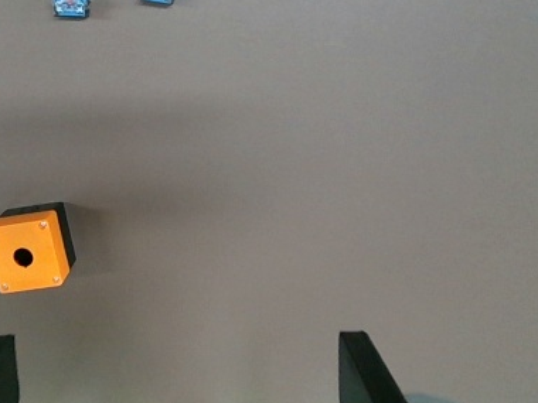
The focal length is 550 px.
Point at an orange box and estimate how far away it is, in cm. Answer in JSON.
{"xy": [30, 243], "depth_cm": 59.1}
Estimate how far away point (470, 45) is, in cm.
60.1
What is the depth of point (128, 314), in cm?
67.7
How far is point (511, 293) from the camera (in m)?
0.666
